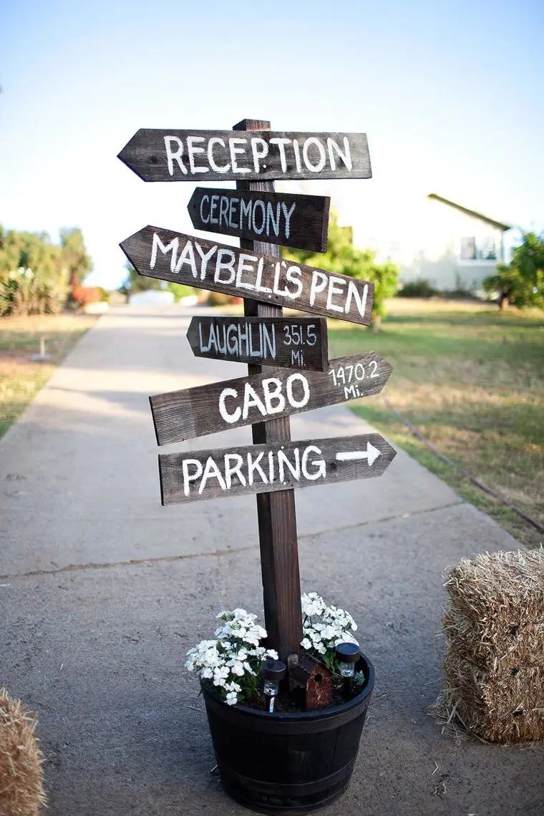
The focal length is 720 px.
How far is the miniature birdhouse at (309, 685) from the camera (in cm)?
302.1
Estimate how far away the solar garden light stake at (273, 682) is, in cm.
297.1
